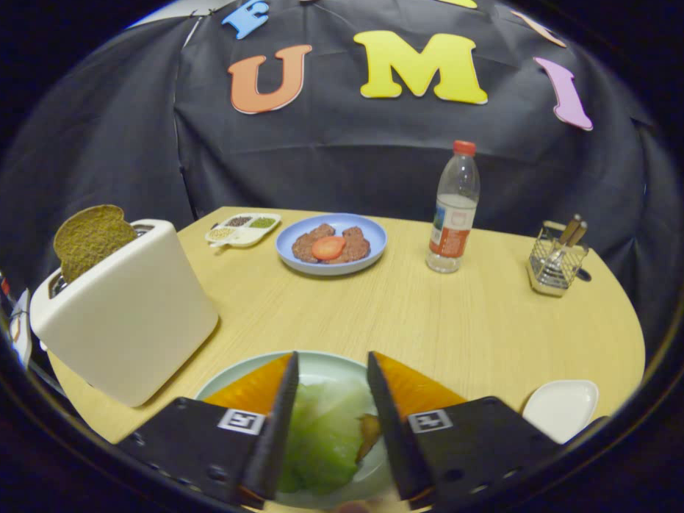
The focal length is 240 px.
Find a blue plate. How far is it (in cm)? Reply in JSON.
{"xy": [341, 221], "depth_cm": 52.3}
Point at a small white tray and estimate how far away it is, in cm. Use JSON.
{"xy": [246, 236], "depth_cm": 50.3}
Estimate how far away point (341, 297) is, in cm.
33.5
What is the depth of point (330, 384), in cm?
19.6
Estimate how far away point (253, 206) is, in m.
0.80
